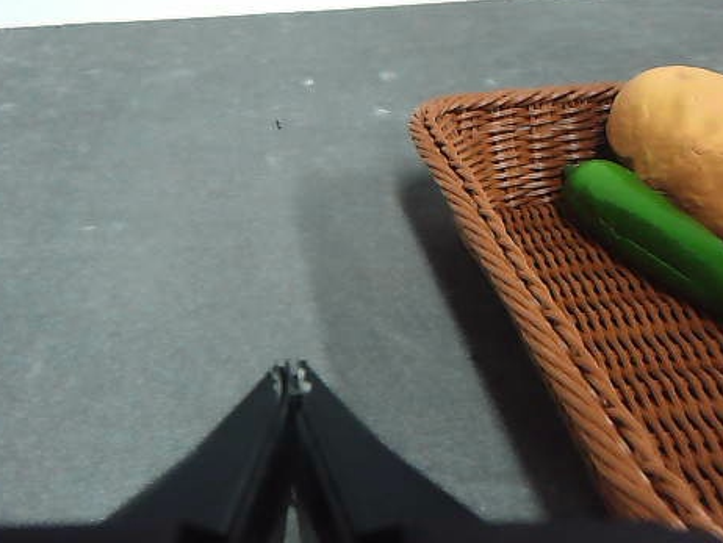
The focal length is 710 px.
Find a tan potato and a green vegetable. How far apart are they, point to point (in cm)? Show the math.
Tan potato: at (687, 125), depth ≈ 32.2 cm
Green vegetable: at (607, 199), depth ≈ 33.1 cm
Offset in the image plane ≈ 4.5 cm
Depth offset = 33.1 − 32.2 = 0.9 cm
Straight-line distance = √(offset in the image plane² + depth offset²) = √(4.5² + 0.9²) = 4.6 cm
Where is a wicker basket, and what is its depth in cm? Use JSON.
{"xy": [665, 391], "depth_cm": 26.5}
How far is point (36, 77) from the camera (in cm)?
61.1
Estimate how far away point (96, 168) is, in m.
0.46
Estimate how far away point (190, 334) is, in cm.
32.1
